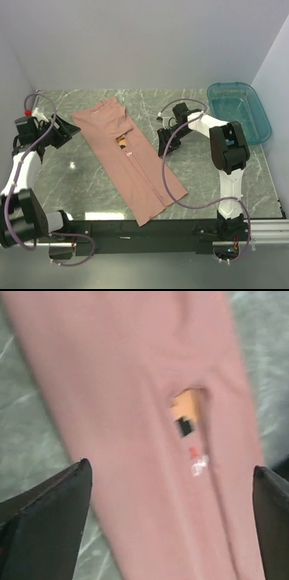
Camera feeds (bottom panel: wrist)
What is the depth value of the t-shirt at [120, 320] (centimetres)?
32.8 centimetres
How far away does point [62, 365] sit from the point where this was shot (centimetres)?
29.5 centimetres
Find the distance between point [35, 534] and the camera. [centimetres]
10.0 centimetres
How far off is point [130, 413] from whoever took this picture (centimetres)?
34.1 centimetres
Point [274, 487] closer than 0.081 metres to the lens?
No
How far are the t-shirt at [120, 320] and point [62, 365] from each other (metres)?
0.070 metres
